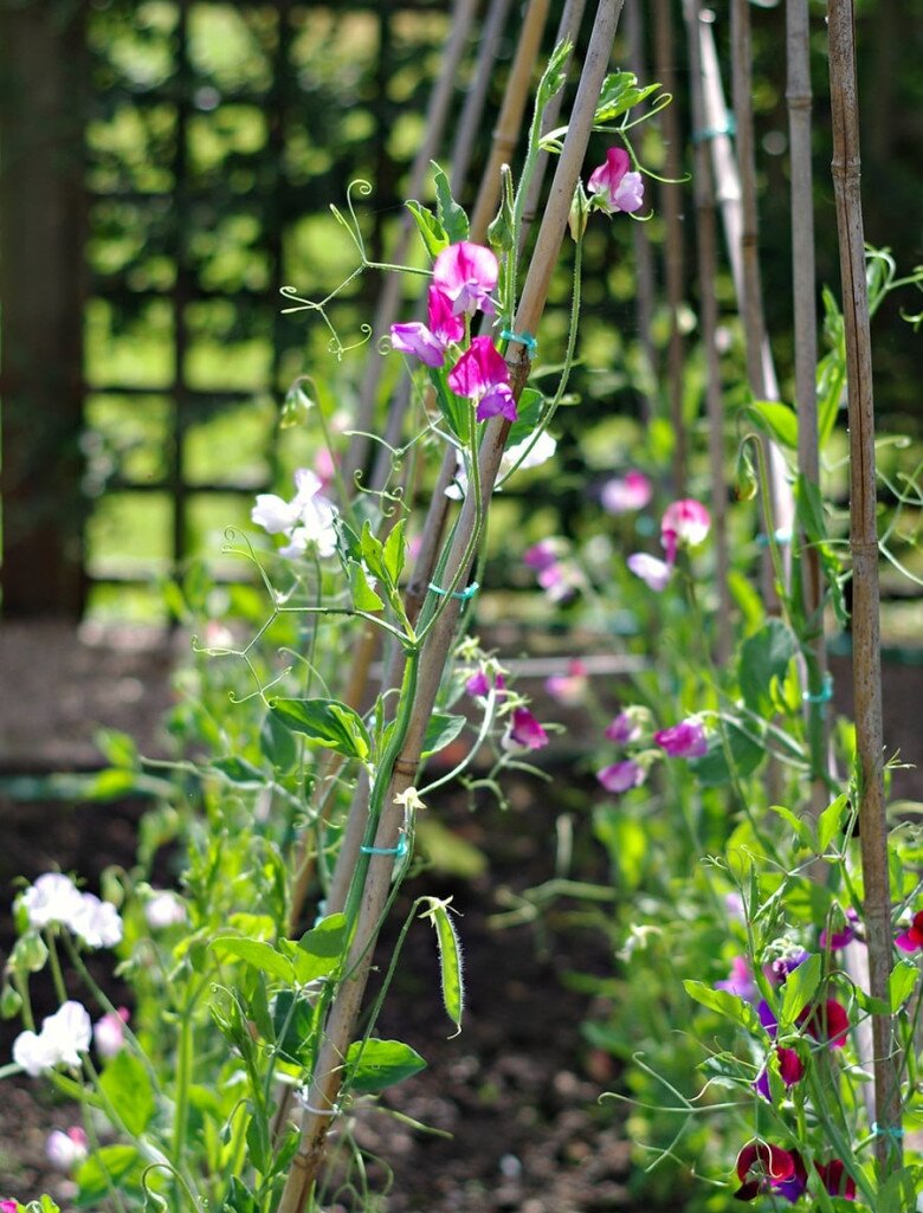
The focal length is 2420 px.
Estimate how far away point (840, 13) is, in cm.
124.1
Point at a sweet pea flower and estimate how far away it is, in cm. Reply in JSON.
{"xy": [484, 380], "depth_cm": 115.2}
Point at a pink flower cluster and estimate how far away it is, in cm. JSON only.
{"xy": [451, 328], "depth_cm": 116.7}
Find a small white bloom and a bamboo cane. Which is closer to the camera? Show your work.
Small white bloom: at (55, 1040), depth: about 141.3 cm
Bamboo cane: at (447, 620), depth: about 123.6 cm
Depths: 123.6 < 141.3
Answer: bamboo cane
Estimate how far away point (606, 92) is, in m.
1.20
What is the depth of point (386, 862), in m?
1.25
